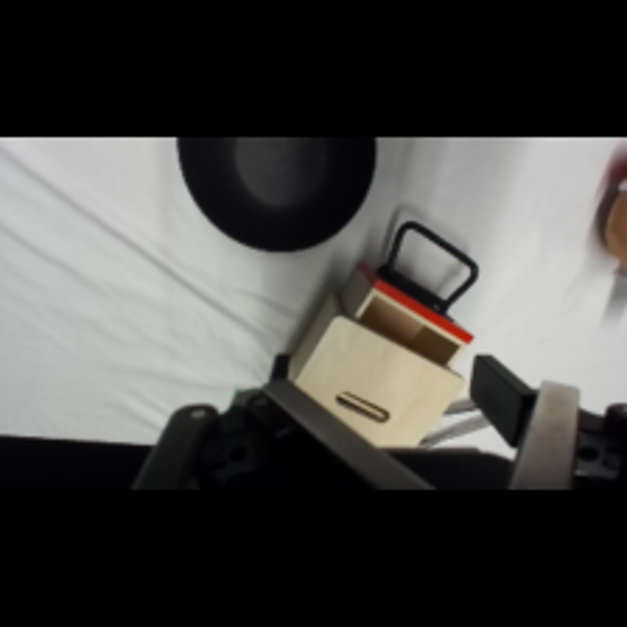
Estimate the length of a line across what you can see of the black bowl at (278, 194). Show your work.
Actual size: about 16.4 cm
Edges: (194, 194), (365, 194)
Size in the image = 365 - 194 = 171 px
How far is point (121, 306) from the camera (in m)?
0.424
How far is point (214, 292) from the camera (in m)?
0.420
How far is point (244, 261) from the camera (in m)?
0.405
